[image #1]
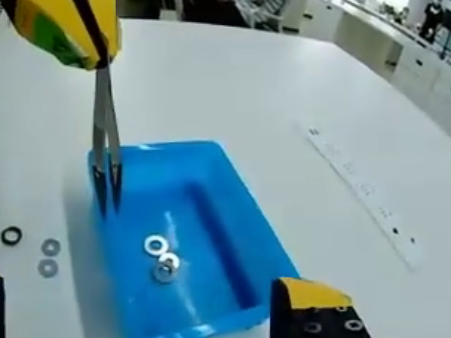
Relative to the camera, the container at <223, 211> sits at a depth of 284 millimetres.
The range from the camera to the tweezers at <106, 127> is 141 millimetres.
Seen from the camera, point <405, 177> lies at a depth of 477 millimetres.
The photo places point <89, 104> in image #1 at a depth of 373 millimetres.
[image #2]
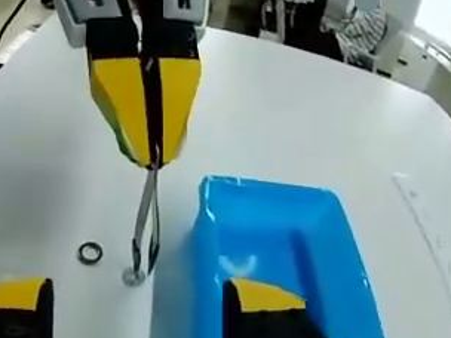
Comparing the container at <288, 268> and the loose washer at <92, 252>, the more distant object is the container.
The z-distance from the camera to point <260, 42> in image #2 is 697 millimetres.
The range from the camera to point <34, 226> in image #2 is 203 millimetres.
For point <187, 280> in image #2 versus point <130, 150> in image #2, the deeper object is point <187, 280> in image #2.
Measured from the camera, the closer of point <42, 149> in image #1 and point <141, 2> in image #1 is point <42, 149> in image #1.
